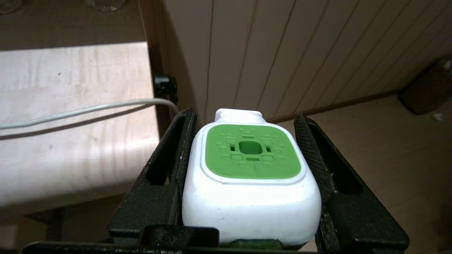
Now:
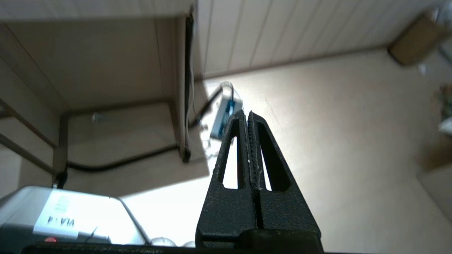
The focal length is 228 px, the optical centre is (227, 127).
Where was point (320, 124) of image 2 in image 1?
hidden
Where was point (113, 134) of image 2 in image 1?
[111, 211]
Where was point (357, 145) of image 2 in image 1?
hidden
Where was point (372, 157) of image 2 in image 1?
hidden
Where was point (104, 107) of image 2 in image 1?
hidden
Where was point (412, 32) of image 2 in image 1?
[424, 81]
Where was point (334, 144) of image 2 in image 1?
hidden
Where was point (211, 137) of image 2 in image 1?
hidden
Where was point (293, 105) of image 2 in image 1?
hidden
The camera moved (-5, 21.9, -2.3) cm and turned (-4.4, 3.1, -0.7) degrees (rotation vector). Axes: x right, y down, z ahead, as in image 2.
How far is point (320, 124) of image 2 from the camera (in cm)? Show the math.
In image 1: hidden, so can't triangulate
Depth by eye ~ 107.9 cm
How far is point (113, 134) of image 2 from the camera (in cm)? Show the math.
In image 1: (111, 211)
Lens distortion: small
Corrected for the turn = (111, 211) rotated by (4.4, -3.1, 0.7) degrees = (97, 192)
Shift in y = 192 - 134 = 58 px
Pixels from centre = 192 - 127 = 65 px
Depth = (focal length * move down - pixels from centre * move ahead) / shift = (228 * 21.9 - 65 * (-2.3)) / 58 = (4993.2 - (-149.5)) / 58 = 5142.7 / 58 = 88.7 cm
